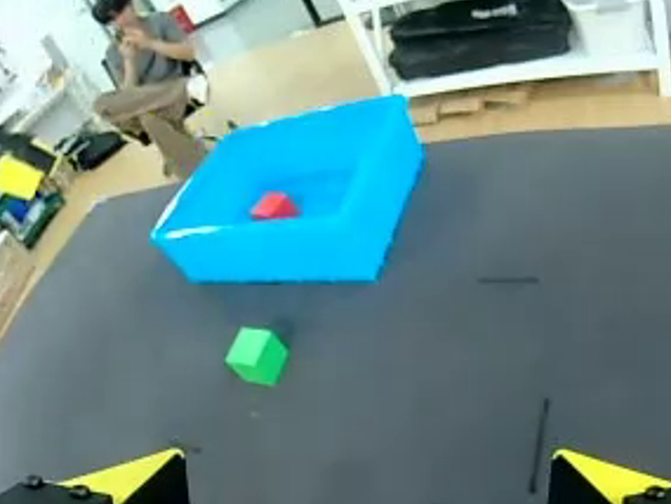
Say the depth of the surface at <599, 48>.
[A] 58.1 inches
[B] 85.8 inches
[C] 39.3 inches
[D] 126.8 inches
A
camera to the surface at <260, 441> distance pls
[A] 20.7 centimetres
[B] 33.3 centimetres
B
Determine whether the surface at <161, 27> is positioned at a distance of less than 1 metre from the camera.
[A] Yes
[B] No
B
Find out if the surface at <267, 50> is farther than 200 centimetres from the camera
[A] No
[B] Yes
B
